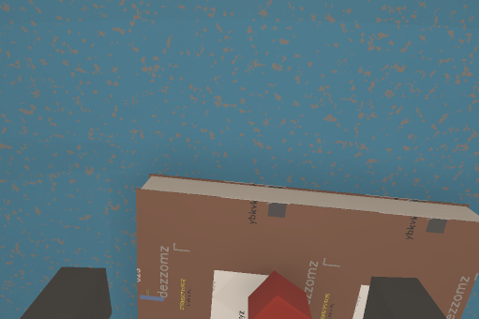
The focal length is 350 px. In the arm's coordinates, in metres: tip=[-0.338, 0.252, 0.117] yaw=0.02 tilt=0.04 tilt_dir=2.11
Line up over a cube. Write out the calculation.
Cube: pixel (278, 309)
Going straight down, the gripper lands at: (245, 158)
Error right in the picture: about 0.026 m
Error up in the picture: about -0.085 m
Picture right, in the arm's axes = (cos(yaw), sin(yaw)) = (cos(0.02), sin(0.02)) = (1.000, 0.020)
Picture up, in the arm's axes = (-sin(yaw), cos(yaw)) = (-0.020, 1.000)
Move = error right * picture right + error up * picture up = 0.026 * (1.000, 0.020) + (-0.085) * (-0.020, 1.000) = (0.028, -0.084) m
New position = tip + move = (-0.338, 0.252) + (0.028, -0.084) = (-0.310, 0.168) m
Distance to move = sqrt(0.028^2 + (-0.084)^2) = 0.089 m
Lined up to begin with (within 0.02 m)? 0.089 >= 0.02, so no
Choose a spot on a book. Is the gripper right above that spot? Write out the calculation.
Book: pixel (306, 245)
Going straight down, the gripper lands at: (245, 158)
Error right in the picture: about 0.046 m
Error up in the picture: about -0.053 m
Picture right, in the arm's axes = (cos(yaw), sin(yaw)) = (cos(0.02), sin(0.02)) = (1.000, 0.020)
Picture up, in the arm's axes = (-sin(yaw), cos(yaw)) = (-0.020, 1.000)
Move = error right * picture right + error up * picture up = 0.046 * (1.000, 0.020) + (-0.053) * (-0.020, 1.000) = (0.047, -0.052) m
New position = tip + move = (-0.338, 0.252) + (0.047, -0.052) = (-0.291, 0.200) m
Distance to move = sqrt(0.047^2 + (-0.052)^2) = 0.070 m
Lined up (within 0.02 m)? 0.070 >= 0.02, so no
